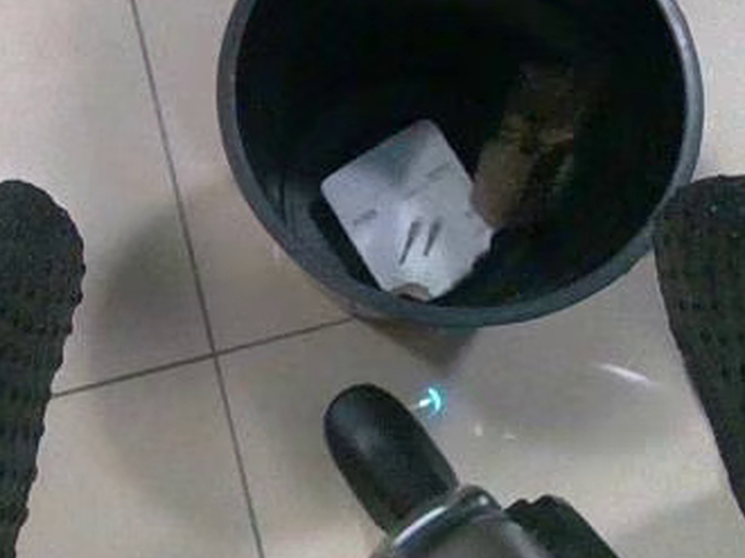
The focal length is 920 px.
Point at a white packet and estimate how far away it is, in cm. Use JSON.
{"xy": [412, 206], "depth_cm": 68.2}
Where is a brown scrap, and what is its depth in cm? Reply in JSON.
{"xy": [533, 132], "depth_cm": 59.7}
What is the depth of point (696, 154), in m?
0.468
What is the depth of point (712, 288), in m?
0.091
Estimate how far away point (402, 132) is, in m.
0.702
